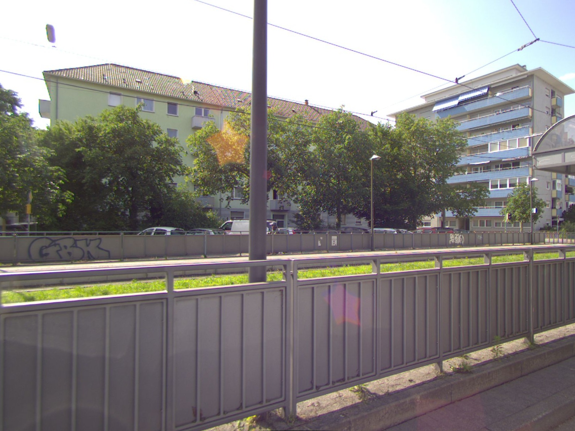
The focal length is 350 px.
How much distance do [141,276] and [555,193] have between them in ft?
204

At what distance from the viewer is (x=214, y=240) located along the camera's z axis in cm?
1373

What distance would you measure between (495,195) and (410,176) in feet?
92.1

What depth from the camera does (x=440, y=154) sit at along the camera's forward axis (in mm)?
34082

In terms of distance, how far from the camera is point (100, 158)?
69.2ft

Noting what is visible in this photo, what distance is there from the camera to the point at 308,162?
28.3 meters

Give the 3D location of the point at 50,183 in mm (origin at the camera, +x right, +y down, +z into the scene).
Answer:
(-14503, -1887, 22206)

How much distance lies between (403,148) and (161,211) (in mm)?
22332

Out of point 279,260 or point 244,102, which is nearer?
point 244,102

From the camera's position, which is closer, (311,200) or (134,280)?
(134,280)

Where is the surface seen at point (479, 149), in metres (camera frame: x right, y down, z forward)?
(30.56, -10.10, 55.32)

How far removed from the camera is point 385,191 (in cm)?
3221

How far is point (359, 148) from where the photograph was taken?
3021cm

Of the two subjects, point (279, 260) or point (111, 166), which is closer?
point (279, 260)

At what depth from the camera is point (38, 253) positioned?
11075 mm

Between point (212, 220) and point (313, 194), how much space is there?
8807 millimetres

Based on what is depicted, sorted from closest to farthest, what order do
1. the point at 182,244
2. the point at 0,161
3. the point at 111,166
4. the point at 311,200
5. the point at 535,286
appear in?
the point at 535,286, the point at 182,244, the point at 0,161, the point at 111,166, the point at 311,200

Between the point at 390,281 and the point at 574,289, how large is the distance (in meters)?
5.09

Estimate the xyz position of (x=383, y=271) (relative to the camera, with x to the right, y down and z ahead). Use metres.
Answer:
(2.95, 1.65, 10.79)

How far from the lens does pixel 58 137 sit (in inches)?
896

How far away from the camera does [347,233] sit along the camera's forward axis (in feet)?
55.5

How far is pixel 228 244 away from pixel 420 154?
1023 inches

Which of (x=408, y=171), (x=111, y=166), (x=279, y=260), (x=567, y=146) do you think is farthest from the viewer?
(x=408, y=171)
